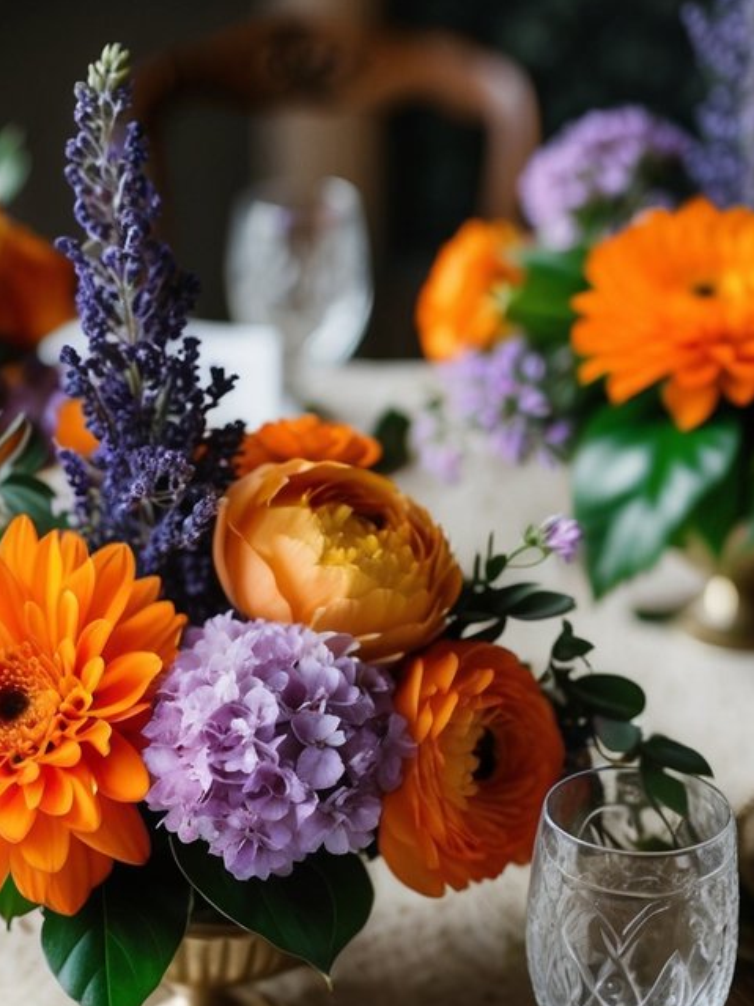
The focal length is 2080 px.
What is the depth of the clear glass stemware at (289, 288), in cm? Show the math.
Opposite edges: (292, 190), (292, 399)
Actual span ≈ 18.1 cm
Span in pixels = 399 - 190 = 209 px
Depth = focal length · actual span / span in pixels = 2080 · 18.1 / 209 = 180.1 cm
